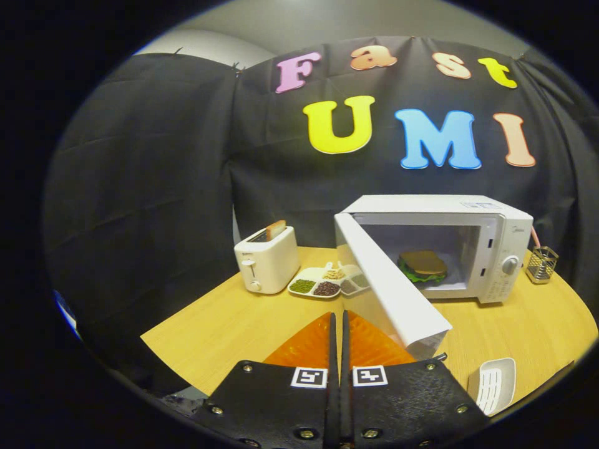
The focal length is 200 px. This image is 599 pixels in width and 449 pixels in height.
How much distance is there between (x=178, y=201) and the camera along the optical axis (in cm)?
71.5

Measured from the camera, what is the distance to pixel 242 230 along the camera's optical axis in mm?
1039

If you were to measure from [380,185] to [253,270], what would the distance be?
1.906 ft

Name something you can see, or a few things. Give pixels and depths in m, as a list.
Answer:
- sandwich (423, 265): 0.405 m
- counter (234, 324): 0.404 m
- microwave door (390, 293): 0.130 m

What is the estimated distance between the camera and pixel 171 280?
670 millimetres

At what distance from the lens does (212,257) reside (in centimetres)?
87.1

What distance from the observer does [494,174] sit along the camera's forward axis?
50.3 centimetres

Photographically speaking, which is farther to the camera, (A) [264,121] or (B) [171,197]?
(A) [264,121]

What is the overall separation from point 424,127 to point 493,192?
16.26 inches

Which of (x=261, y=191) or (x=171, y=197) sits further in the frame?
(x=261, y=191)

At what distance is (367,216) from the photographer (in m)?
0.372

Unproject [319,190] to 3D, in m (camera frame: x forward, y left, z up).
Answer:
(0.846, -0.079, 0.164)

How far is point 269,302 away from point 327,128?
0.775m

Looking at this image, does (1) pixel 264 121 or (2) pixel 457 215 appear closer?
(2) pixel 457 215

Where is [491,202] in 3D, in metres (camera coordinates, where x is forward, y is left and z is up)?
(0.336, -0.467, 0.071)

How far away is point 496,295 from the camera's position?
0.871 feet

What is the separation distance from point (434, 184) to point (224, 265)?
3.302ft

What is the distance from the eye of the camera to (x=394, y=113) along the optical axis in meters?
0.644
